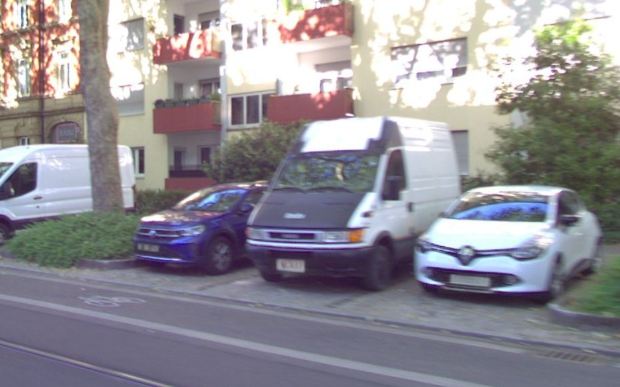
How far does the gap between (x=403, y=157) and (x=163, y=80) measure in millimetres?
18494

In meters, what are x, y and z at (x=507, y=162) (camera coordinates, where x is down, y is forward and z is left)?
(-0.74, 17.13, -4.61)

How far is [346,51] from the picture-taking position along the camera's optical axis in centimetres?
2429

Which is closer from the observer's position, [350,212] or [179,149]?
[350,212]

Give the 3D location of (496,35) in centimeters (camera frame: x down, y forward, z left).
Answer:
(-445, 2051, -528)

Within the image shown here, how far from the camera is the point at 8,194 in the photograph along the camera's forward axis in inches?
554

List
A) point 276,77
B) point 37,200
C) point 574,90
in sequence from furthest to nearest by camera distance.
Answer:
point 276,77 → point 574,90 → point 37,200

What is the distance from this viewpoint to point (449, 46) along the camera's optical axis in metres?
21.4

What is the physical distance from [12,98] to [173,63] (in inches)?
454

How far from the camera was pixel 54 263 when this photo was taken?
1185 centimetres

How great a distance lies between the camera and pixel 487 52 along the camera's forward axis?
20.7m

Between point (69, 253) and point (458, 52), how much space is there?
547 inches

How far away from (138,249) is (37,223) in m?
3.45

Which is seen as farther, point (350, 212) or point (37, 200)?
point (37, 200)

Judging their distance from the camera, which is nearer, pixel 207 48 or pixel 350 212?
pixel 350 212

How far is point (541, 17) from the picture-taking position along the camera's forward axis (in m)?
20.0

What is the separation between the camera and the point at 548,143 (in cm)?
1671

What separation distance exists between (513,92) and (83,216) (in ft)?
35.9

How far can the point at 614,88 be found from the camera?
53.3 feet

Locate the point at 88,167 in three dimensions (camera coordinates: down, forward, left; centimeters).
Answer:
(-62, 1609, 552)

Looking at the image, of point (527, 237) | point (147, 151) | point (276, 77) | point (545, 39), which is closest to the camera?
point (527, 237)

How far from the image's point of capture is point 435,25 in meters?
21.4

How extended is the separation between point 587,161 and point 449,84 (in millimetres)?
5644
